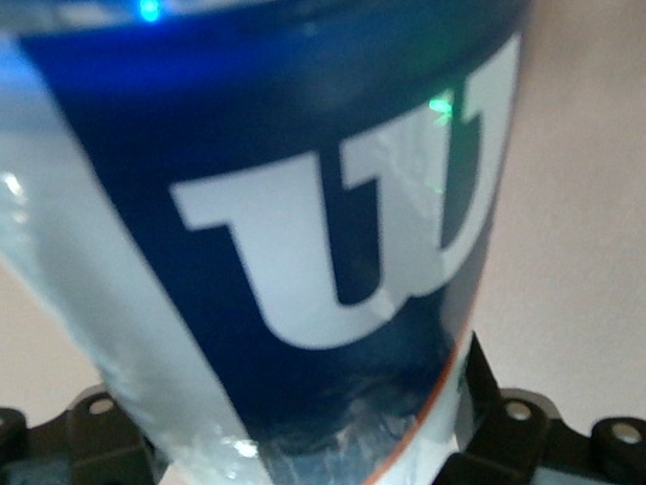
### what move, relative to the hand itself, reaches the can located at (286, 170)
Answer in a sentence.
Travel 0.5cm to the left, 6.5cm up and 4.5cm back.

